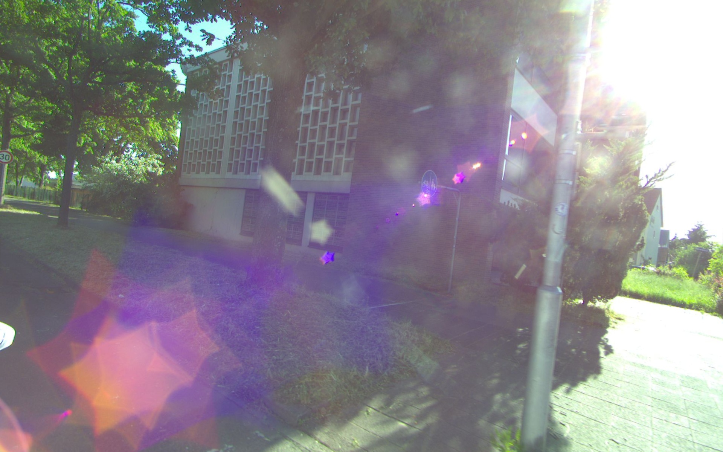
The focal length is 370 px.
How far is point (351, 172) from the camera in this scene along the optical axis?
14.8m

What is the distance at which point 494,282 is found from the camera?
37.0 feet

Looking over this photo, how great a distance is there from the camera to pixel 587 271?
8.62 meters

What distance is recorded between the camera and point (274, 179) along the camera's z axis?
5.77 m

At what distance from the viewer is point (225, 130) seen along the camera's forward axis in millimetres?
20696

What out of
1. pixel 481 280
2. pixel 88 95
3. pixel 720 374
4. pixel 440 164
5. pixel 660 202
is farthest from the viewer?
pixel 660 202

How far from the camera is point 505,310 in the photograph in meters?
8.28

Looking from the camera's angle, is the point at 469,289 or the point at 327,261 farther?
the point at 327,261

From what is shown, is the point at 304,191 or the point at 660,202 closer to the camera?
the point at 304,191

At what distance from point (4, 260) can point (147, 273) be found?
12.4 ft

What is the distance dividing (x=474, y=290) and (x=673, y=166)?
15.7 feet

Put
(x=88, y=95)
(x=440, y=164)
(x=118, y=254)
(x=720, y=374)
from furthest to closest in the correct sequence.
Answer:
(x=88, y=95)
(x=440, y=164)
(x=118, y=254)
(x=720, y=374)

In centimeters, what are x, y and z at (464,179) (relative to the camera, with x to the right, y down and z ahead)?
(320, -172, 1171)

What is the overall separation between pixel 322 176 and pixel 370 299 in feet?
30.0

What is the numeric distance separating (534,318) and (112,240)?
12.2m

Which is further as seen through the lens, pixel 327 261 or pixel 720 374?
pixel 327 261

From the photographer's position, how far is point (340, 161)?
1550cm

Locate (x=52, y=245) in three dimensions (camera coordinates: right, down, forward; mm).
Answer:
(-7969, 228, 9534)

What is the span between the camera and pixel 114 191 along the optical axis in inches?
1006

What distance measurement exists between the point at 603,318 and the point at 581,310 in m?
0.53

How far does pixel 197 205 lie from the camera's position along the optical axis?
22112 millimetres

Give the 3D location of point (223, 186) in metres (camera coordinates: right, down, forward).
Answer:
(-7.59, -2.60, 20.25)

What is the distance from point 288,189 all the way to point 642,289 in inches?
577
